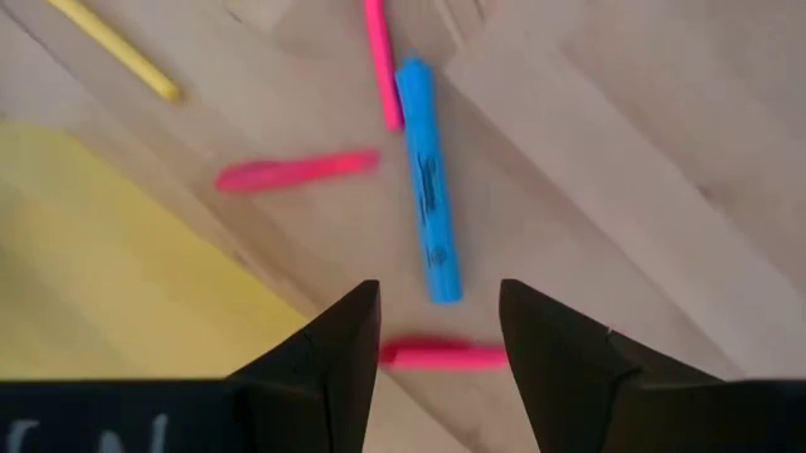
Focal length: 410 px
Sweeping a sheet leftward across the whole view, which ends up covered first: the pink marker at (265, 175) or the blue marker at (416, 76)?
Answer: The blue marker
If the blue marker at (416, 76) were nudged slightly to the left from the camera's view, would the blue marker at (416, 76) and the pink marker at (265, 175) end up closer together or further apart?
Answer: Closer together
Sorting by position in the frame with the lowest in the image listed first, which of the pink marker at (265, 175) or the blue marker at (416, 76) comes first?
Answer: The pink marker
